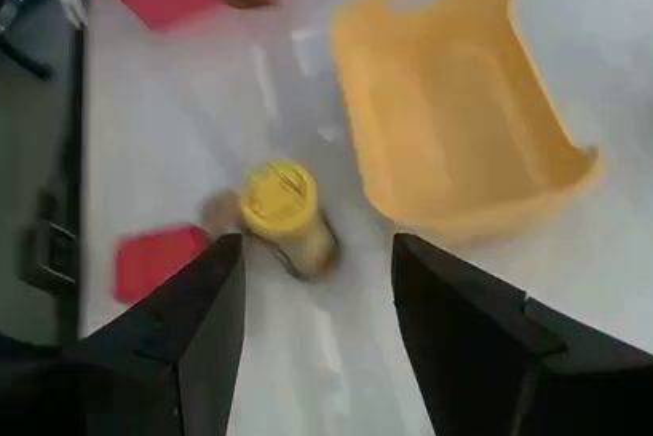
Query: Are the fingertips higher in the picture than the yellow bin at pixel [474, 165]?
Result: no
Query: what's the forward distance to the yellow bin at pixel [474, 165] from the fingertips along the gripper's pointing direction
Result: 282 mm
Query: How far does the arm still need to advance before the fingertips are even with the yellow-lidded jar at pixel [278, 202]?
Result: 191 mm
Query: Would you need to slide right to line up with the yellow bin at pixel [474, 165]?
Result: yes
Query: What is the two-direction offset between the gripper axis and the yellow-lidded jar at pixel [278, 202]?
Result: left: 9 mm, down: 75 mm
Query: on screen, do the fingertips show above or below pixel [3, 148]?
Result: below
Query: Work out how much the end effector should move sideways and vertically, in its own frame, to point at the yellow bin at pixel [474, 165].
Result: right: 144 mm, down: 85 mm
